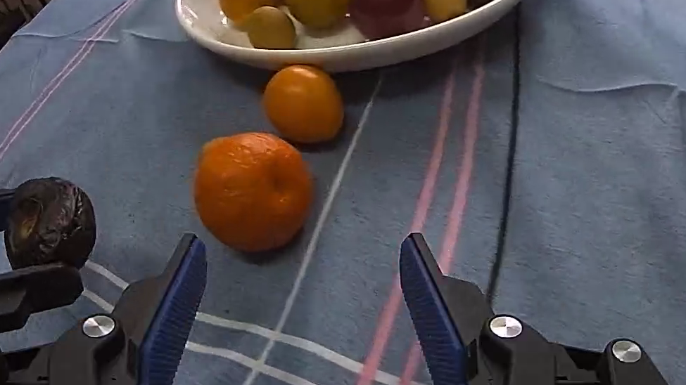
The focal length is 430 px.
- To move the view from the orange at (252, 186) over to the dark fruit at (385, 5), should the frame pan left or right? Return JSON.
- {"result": "right"}
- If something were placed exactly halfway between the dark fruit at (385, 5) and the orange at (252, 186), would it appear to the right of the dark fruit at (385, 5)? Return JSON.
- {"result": "no"}
